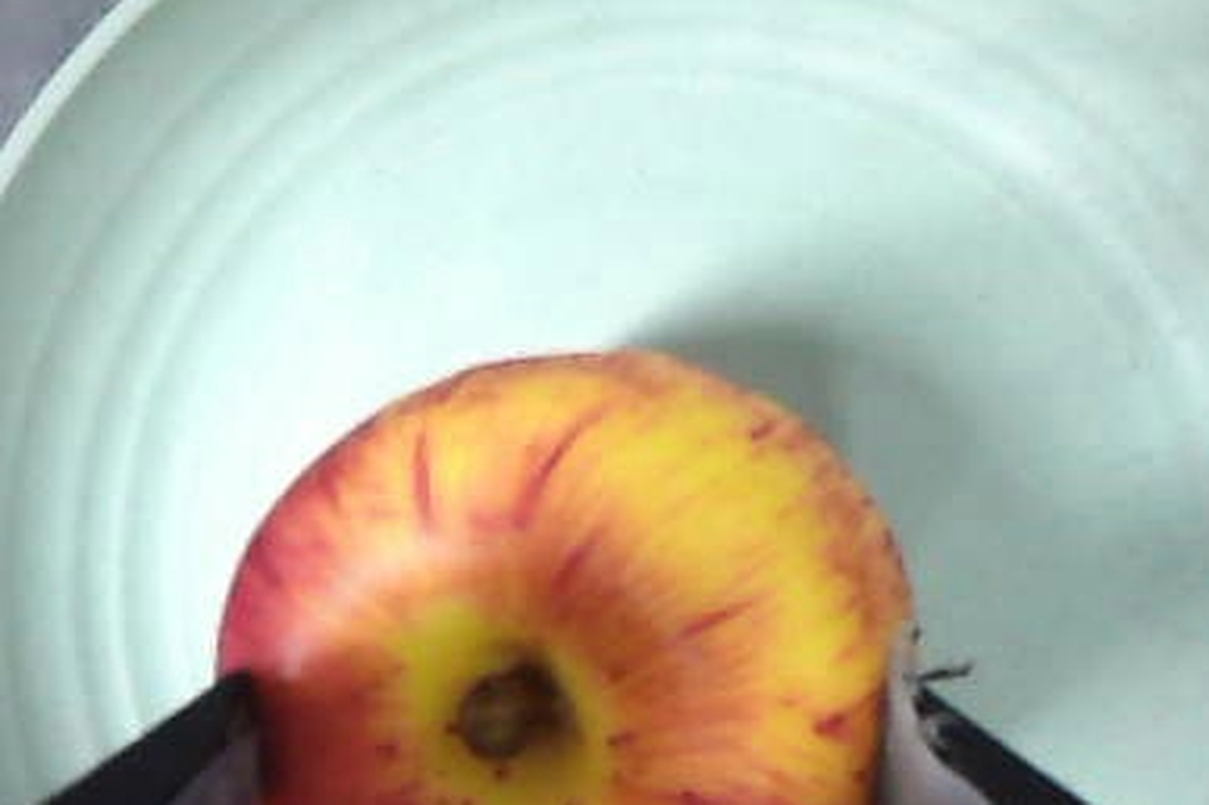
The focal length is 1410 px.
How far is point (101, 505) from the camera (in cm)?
19.4
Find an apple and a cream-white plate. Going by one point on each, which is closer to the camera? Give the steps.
Apple: at (568, 631), depth ≈ 12.1 cm
Cream-white plate: at (806, 83), depth ≈ 18.0 cm
Compare the depths: 12.1 < 18.0
Closer: apple
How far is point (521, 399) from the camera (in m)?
0.13
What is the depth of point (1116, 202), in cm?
17.0
